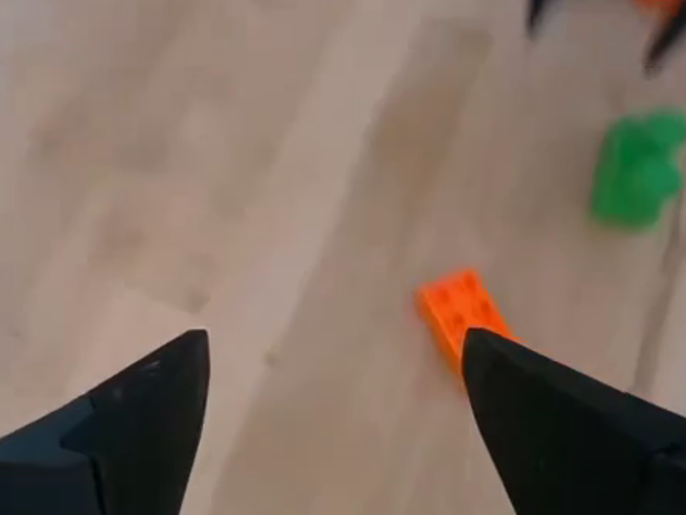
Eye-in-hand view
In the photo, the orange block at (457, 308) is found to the right of the gripper.
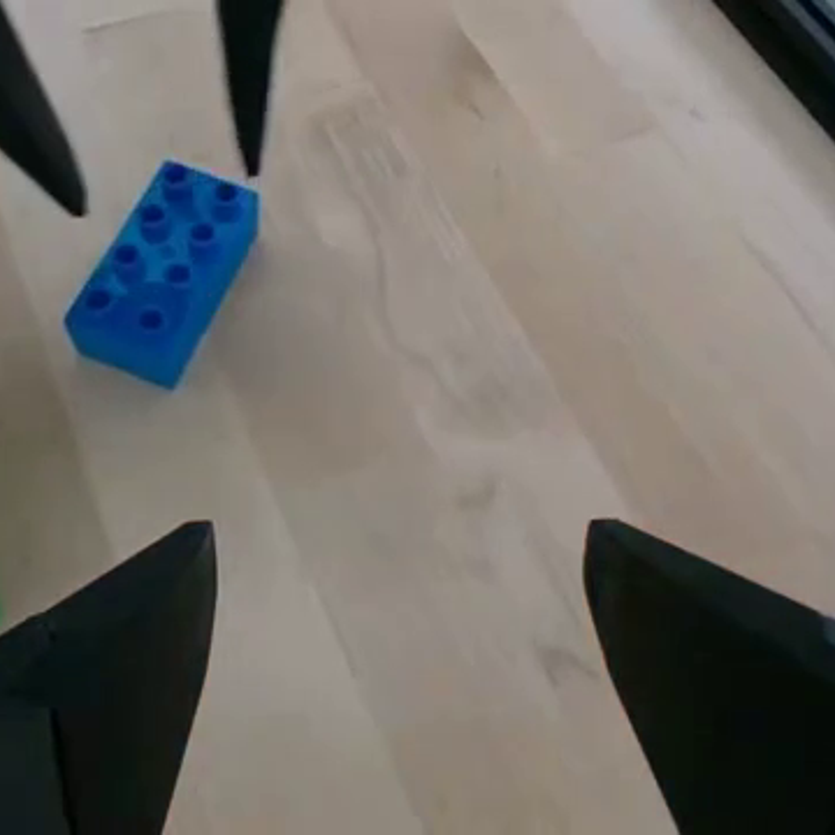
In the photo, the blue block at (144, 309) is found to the left of the gripper.
